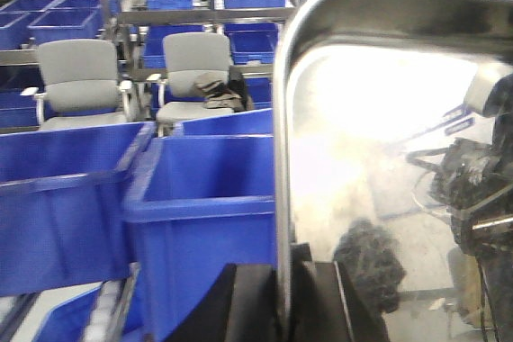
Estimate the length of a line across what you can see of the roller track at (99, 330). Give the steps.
True span ≈ 5.1 cm
Edge pixels: (85, 325), (120, 339)
Span in the image = √((120 − 85)² + (339 − 325)²) = 38 px
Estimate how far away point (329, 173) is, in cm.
16.4
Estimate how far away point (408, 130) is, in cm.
17.0
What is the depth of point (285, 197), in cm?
11.4
